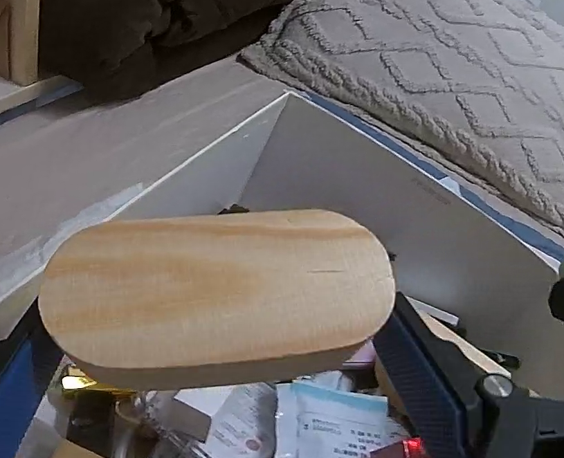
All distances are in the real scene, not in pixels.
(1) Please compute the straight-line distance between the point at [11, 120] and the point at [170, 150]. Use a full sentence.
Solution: As the crow flies, the point at [11, 120] to the point at [170, 150] is 16.8 cm.
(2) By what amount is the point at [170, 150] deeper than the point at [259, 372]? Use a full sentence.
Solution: The point at [170, 150] is more remote from the camera than the point at [259, 372] by 30.6 cm.
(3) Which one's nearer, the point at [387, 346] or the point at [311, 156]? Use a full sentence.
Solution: Comparing the point at [387, 346] with the point at [311, 156], the nearer to the camera is the point at [387, 346].
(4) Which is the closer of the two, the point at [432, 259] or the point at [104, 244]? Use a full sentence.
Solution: Checking the point at [432, 259] against the point at [104, 244], the one with less depth is the point at [104, 244].
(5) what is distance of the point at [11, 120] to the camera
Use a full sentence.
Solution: The distance from the camera to the point at [11, 120] is 35.0 cm.
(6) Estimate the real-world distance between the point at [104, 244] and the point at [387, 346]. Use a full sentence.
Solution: The straight-line distance between the point at [104, 244] and the point at [387, 346] is 7.5 cm.
